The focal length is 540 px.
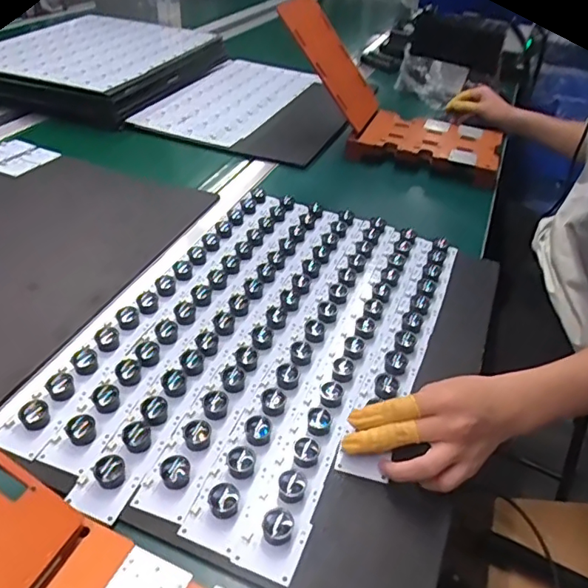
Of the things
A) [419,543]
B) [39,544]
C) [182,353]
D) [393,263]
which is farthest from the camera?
[393,263]

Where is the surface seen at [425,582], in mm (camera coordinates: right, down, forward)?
(92, 201, 379)

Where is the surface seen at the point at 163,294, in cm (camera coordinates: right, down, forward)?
(-14.3, 0.0, 59.4)

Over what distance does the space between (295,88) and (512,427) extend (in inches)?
35.20

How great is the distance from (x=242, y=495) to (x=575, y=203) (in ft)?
2.721

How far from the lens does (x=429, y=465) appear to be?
16.09 inches

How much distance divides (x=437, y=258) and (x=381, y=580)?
39.1 centimetres

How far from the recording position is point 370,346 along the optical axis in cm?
54.8

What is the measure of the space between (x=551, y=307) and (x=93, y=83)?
2.895ft

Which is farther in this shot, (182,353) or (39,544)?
(182,353)

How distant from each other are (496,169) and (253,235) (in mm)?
432

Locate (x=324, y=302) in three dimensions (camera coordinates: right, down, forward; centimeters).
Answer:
(3.3, 0.9, 59.4)

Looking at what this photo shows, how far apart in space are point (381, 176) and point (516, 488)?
2.515 ft

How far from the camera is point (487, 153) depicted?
2.925ft

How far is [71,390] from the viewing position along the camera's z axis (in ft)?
1.584

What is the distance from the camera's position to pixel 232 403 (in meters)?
0.484

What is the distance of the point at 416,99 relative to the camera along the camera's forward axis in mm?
1154

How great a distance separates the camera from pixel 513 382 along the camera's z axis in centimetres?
47.4

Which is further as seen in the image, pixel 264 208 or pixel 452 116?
pixel 452 116

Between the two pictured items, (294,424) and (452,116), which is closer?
(294,424)

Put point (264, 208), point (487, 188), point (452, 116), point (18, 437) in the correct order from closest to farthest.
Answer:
1. point (18, 437)
2. point (264, 208)
3. point (487, 188)
4. point (452, 116)

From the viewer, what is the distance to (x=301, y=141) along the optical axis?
117.8 centimetres

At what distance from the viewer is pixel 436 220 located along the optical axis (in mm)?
848
